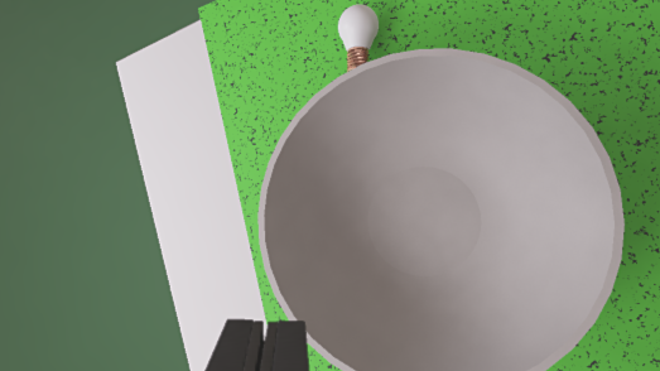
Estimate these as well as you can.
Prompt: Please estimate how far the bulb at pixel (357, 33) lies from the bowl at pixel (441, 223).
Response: 10.9 cm.

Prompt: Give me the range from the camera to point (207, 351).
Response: 24.8 cm.

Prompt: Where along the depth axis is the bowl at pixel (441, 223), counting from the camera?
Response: 21.8 cm.

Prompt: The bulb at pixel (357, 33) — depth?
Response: 22.3 cm.

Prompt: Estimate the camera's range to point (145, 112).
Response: 27.5 cm.

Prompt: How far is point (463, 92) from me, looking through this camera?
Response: 19.6 cm.

